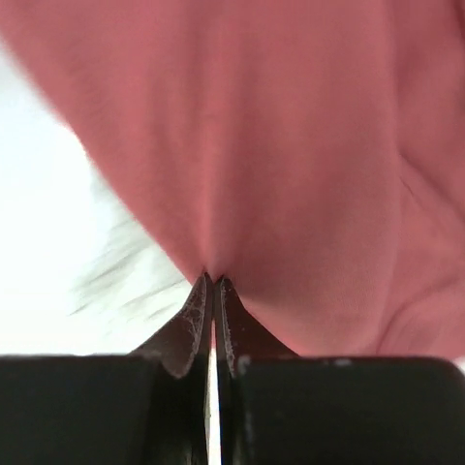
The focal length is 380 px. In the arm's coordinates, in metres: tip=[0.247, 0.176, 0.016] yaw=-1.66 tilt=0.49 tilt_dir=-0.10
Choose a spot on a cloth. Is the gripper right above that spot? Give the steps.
Cloth: pixel (327, 154)
Going straight down, the gripper lands at: (214, 278)
Offset right in the picture: about 0.042 m
Offset up in the picture: about 0.050 m
Picture right, in the arm's axes = (cos(yaw), sin(yaw)) = (cos(-1.66), sin(-1.66)) = (-0.089, -0.996)
Picture up, in the arm's axes = (-sin(yaw), cos(yaw)) = (0.996, -0.089)
Move = offset right * picture right + offset up * picture up = 0.042 * (-0.089, -0.996) + 0.050 * (0.996, -0.089) = (0.046, -0.046) m
Goal = tip + move = (0.247, 0.176) + (0.046, -0.046) = (0.293, 0.130) m
Distance to move = sqrt(0.046^2 + (-0.046)^2) = 0.065 m
Lined up (within 0.02 m)? 0.065 >= 0.02, so no
